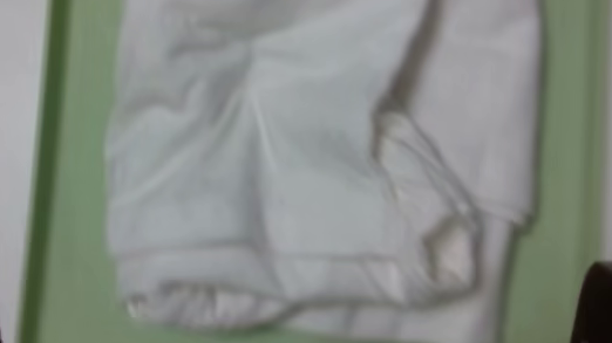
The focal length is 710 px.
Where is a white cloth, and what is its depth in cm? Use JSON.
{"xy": [276, 196], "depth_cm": 28.9}
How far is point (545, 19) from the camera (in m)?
0.301
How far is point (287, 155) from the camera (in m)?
0.290
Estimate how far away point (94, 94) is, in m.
0.331
